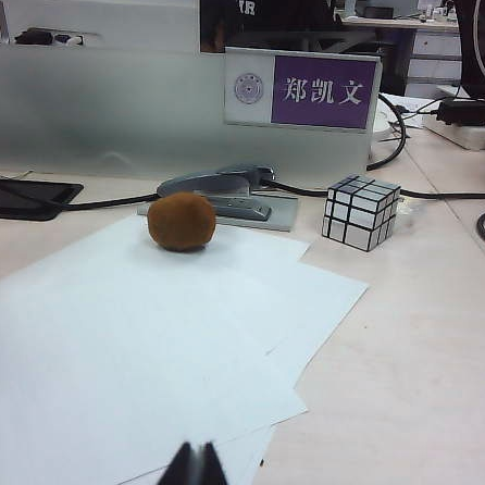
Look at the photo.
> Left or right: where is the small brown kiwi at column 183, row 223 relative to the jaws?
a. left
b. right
a
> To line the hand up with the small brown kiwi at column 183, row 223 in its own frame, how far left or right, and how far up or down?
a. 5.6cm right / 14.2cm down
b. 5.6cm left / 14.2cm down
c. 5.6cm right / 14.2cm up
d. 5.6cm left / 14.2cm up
b
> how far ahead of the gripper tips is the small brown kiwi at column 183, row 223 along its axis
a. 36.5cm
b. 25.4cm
a
